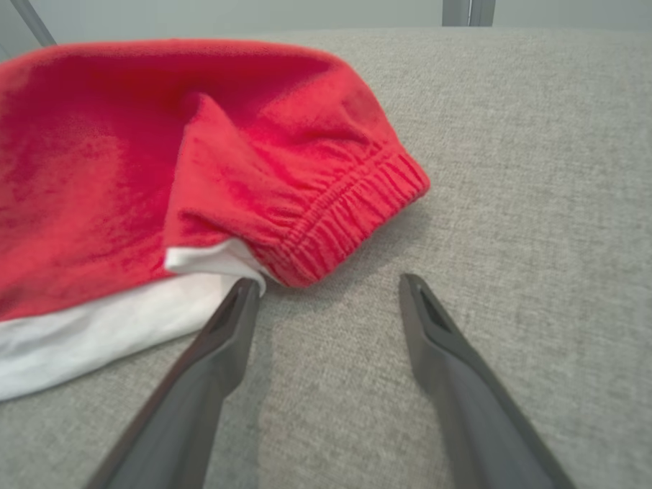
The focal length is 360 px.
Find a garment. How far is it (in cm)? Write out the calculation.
Location: (109, 175)
Edge pixels: (64, 46), (156, 343)
Apparent size = sqrt((156 - 64)^2 + (343 - 46)^2) = 311 px
True size ≈ 8.5 cm
Distance from the camera = focal length * true size / apparent size = 360 * 8.5 / 311 = 9.8 cm
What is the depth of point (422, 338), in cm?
8.3
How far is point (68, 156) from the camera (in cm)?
9.9
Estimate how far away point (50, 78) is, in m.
0.090
